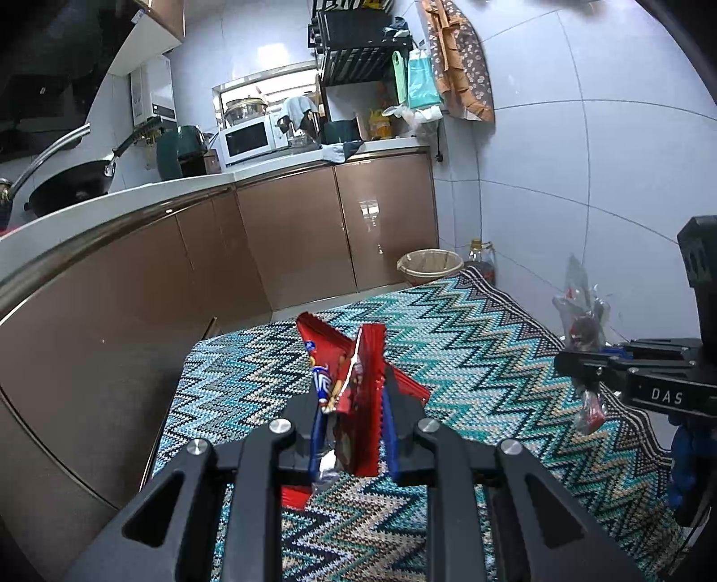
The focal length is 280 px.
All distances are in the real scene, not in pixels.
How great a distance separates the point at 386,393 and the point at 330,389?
0.071 ft

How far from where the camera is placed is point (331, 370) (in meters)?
0.111

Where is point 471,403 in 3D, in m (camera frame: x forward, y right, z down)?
(0.286, 0.136, 0.119)

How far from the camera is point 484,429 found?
0.252 m

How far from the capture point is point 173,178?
37.58 inches

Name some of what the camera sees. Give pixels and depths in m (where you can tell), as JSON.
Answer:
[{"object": "red snack wrapper", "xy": [359, 381], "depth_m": 0.104}, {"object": "tiled wall", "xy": [583, 188]}, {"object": "zigzag cloth", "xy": [471, 358], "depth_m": 0.349}, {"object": "bag", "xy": [583, 323], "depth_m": 0.140}]

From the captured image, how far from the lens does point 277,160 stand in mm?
1049

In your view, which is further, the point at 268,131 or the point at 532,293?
the point at 268,131

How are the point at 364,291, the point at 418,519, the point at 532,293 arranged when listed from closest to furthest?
the point at 418,519
the point at 532,293
the point at 364,291

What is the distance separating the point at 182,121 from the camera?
123.5 centimetres

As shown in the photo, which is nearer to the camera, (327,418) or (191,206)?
(327,418)

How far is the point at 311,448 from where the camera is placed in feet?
0.248

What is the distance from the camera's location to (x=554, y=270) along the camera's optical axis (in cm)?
73.7

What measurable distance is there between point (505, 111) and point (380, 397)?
1065 millimetres

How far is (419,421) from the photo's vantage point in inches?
3.24

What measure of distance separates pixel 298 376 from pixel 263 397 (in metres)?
0.059

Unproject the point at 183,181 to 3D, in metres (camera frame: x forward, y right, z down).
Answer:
(0.572, -0.451, -0.314)

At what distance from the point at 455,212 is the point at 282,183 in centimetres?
76.8
